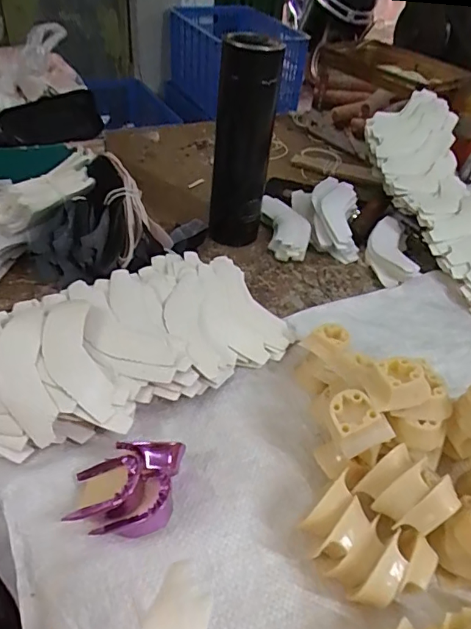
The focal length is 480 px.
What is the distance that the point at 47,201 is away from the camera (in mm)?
525

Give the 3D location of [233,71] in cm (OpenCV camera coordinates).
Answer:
(-0.2, -26.0, 51.7)

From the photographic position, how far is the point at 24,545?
310 millimetres

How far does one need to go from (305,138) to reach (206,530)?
0.781 meters

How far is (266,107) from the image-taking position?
0.532 m

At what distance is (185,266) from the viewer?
1.557 feet

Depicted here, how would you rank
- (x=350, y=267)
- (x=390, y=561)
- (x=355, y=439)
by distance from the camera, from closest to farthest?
(x=390, y=561), (x=355, y=439), (x=350, y=267)

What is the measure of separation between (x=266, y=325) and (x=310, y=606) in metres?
0.231

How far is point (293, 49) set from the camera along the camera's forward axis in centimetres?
208.2

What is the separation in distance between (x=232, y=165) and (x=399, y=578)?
0.460 m

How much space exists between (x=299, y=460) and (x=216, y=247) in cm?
31.6

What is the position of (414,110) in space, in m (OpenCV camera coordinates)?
(0.260, -0.296, 0.700)

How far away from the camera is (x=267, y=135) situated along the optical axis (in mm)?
562

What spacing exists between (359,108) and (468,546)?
72.9 centimetres

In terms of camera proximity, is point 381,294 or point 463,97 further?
point 463,97

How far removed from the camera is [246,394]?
0.416 metres

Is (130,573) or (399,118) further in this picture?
(399,118)

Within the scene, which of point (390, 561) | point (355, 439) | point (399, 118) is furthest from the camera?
point (399, 118)

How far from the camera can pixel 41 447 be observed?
1.152 ft

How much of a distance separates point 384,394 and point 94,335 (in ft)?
0.738

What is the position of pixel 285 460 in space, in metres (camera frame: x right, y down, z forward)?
(0.038, 0.113, 0.372)

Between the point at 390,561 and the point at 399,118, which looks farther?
the point at 399,118

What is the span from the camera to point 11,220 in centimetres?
49.9
